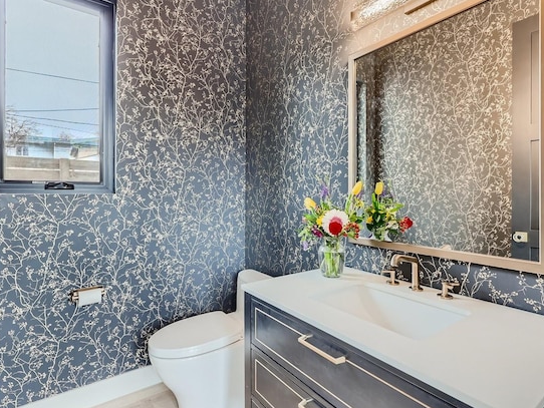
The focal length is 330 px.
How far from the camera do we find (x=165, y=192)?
205cm

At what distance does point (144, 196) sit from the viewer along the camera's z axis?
6.52ft

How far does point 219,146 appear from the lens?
2.25 m

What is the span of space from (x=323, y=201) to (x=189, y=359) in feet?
3.23

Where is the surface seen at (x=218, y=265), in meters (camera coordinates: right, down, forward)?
(-0.37, 0.42, 2.26)

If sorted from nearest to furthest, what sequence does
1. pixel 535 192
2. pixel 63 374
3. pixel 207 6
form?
pixel 535 192 < pixel 63 374 < pixel 207 6

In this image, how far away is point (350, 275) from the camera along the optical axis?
4.74 ft

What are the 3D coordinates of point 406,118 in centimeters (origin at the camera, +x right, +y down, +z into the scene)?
(56, -35, 133)

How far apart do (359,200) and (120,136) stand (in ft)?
4.55

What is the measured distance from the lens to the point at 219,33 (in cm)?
224

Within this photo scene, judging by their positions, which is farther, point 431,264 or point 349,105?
point 349,105

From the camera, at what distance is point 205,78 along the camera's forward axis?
2.18 metres

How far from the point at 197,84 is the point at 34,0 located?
0.90 m

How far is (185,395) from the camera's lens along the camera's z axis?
1.64 m

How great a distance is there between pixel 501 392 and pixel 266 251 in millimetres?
1615

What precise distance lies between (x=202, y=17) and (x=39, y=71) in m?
1.00

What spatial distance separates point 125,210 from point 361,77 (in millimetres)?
1466

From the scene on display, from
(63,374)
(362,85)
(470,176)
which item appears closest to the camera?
(470,176)

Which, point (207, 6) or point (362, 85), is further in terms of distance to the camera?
point (207, 6)

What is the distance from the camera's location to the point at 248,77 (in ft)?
7.60

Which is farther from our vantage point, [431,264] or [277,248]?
[277,248]

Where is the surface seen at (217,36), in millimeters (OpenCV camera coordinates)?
(-364, -1123, 2231)

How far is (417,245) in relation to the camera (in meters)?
1.27
